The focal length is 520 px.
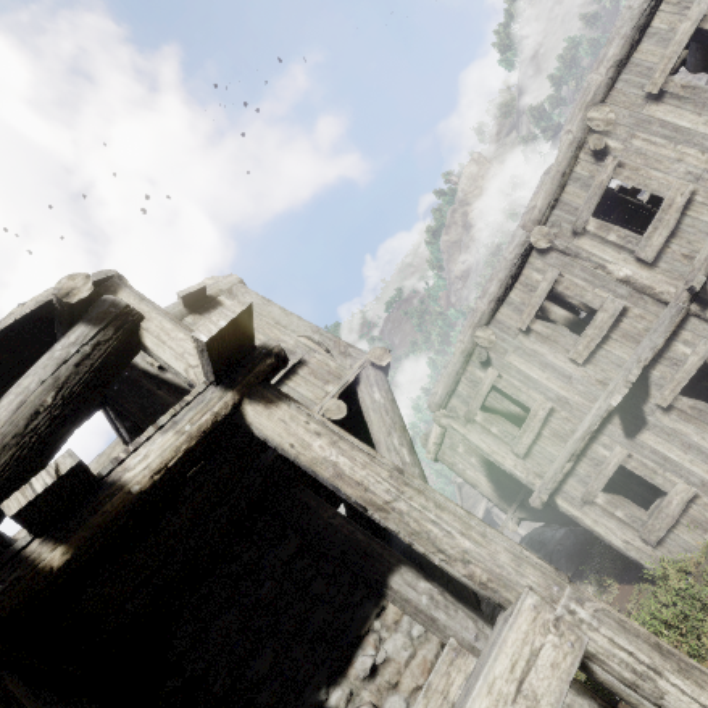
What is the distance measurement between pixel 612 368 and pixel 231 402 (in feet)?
26.6

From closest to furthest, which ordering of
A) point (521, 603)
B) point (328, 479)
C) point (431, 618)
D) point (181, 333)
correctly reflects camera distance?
point (521, 603) < point (328, 479) < point (181, 333) < point (431, 618)

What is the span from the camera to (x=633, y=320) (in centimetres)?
941

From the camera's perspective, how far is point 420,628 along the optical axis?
5199 mm

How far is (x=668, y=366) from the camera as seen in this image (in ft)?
30.5

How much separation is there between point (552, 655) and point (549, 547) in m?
14.6

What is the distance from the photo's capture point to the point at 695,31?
26.8 ft

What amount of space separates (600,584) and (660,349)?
7.34 metres

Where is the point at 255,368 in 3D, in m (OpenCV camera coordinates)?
(-0.81, 0.11, 4.18)

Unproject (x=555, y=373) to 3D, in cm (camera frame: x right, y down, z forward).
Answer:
(392, 37, 1032)

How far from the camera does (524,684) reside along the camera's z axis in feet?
9.74

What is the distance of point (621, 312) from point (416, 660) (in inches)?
281

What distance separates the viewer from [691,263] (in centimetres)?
876

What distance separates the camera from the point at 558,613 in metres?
3.19

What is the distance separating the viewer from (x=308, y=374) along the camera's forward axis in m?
7.10

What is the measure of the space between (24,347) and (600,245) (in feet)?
29.6

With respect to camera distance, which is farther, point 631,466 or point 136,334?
point 631,466

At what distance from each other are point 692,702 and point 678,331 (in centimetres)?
752

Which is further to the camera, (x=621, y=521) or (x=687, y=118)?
(x=621, y=521)

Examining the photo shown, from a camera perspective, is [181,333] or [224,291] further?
[224,291]

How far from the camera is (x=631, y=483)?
504 inches

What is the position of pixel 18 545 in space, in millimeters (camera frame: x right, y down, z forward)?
(-2144, 1219, 3236)

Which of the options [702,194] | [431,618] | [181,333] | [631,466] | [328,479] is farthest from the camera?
[631,466]
